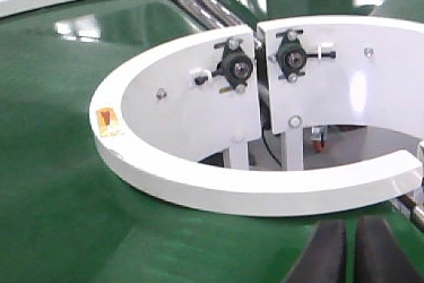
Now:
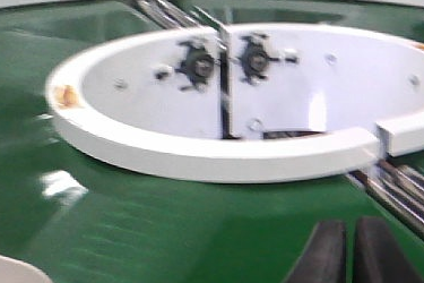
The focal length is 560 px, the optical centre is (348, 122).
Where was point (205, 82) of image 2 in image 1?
[243, 82]
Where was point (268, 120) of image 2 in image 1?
[308, 116]
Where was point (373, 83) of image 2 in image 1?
[413, 76]
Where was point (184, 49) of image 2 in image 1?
[221, 50]
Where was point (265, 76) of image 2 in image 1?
[302, 72]
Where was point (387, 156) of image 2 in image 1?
out of view
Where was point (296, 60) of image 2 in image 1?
[334, 54]
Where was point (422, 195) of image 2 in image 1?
out of view
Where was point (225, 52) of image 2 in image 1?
[262, 49]
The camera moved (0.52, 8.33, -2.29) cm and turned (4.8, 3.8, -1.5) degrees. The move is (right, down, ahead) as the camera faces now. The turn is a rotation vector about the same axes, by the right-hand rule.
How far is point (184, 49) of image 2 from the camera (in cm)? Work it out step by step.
In image 1: (221, 50)
Lens distortion: small
Without the rotation = (221, 50) rotated by (-4.8, -3.8, 1.5) degrees = (184, 93)
Disparity in y = 93 - 49 = 44 px
Pixels from centre = 93 - 122 = -29 px
Depth = (focal length * move down - pixels from centre * move ahead) / disparity = (560 * 8.33 - (-29) * (-2.29)) / 44 = (4664.8 - 66.41) / 44 = 4598.39 / 44 = 104.5 cm
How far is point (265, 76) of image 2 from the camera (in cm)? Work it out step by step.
In image 1: (302, 72)
Lens distortion: small
Without the rotation = (302, 72) rotated by (-4.8, -3.8, 1.5) degrees = (265, 117)
Disparity in y = 117 - 76 = 41 px
Pixels from centre = 117 - 122 = -5 px
Depth = (focal length * move down - pixels from centre * move ahead) / disparity = (560 * 8.33 - (-5) * (-2.29)) / 41 = (4664.8 - 11.45) / 41 = 4653.35 / 41 = 113.5 cm
